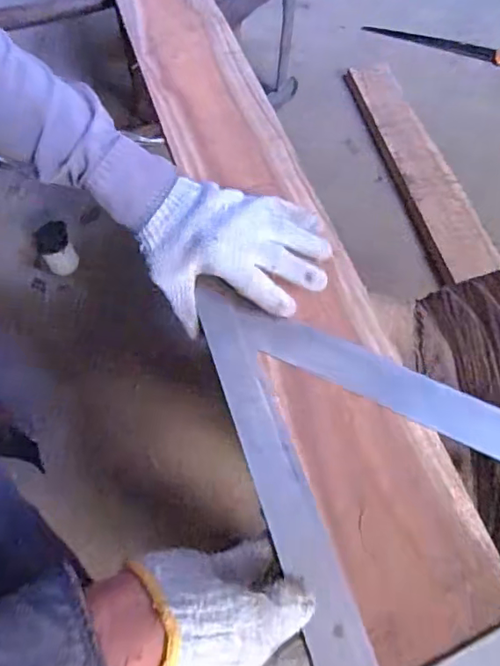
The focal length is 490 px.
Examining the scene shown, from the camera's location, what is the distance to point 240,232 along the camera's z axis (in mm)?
434

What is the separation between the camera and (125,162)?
1.370ft

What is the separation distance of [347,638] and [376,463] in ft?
0.369

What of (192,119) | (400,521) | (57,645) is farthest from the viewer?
(192,119)

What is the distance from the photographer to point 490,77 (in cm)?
114.3

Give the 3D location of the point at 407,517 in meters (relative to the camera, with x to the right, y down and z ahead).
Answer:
(0.121, 0.128, 0.412)

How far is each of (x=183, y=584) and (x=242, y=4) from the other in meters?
0.790

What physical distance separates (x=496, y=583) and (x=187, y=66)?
614 millimetres

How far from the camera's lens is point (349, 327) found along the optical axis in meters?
0.464

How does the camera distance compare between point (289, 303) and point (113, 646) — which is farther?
point (289, 303)

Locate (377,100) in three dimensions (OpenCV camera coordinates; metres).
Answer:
(0.306, -0.563, 1.072)

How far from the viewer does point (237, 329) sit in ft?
1.478

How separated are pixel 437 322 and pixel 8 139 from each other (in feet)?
1.582

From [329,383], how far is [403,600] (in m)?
0.155

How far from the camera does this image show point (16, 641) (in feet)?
0.961

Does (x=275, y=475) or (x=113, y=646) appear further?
(x=275, y=475)

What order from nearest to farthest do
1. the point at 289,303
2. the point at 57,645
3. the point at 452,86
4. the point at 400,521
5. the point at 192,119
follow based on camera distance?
the point at 57,645 < the point at 400,521 < the point at 289,303 < the point at 192,119 < the point at 452,86

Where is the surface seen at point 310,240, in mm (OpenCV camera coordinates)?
(61, -98, 474)

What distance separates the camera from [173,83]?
0.566 m

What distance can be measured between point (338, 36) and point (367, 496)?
1.245 m

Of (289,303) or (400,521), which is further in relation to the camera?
(289,303)

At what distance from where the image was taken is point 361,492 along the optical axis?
418mm

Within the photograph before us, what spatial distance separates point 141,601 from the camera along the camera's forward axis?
1.046ft
